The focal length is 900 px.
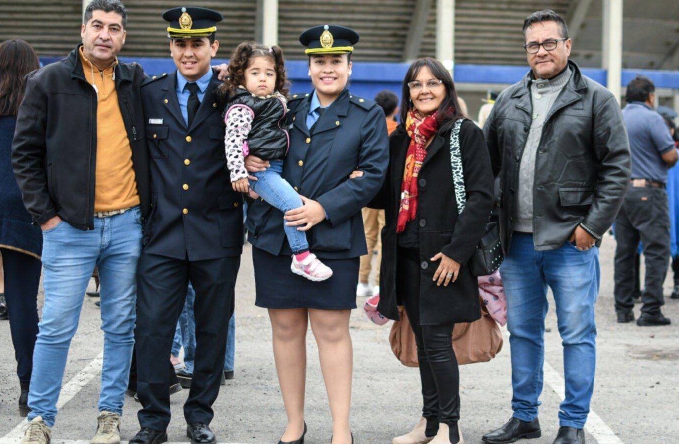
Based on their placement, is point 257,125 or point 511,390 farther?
point 511,390

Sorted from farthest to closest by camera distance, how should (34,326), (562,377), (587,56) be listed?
(587,56) → (562,377) → (34,326)

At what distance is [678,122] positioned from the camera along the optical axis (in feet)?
73.5

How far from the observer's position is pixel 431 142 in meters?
4.42

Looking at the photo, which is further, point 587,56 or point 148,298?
point 587,56

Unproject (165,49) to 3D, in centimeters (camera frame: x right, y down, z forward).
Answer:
(-538, -535, 2790)

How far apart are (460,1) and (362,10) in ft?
9.93

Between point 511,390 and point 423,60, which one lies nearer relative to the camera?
point 423,60

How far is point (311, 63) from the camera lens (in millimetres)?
4461

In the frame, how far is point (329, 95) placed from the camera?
4.44m

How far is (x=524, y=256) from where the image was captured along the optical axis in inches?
185

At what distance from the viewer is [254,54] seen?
14.3ft

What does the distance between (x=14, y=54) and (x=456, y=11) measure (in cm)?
2403

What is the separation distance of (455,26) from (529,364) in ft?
81.5

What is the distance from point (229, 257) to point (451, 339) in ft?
3.94

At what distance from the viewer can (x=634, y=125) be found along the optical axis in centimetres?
825

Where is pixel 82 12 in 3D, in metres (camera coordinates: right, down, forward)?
(-7.30, -5.97, 25.63)

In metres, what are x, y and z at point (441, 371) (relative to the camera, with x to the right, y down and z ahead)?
(0.50, 0.74, 4.42)

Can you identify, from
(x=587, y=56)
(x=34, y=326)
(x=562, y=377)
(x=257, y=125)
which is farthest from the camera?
(x=587, y=56)

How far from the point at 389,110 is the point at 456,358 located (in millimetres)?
4958

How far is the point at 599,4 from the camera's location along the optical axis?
93.9 feet

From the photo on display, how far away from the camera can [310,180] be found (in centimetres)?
438

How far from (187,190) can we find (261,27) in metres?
22.5
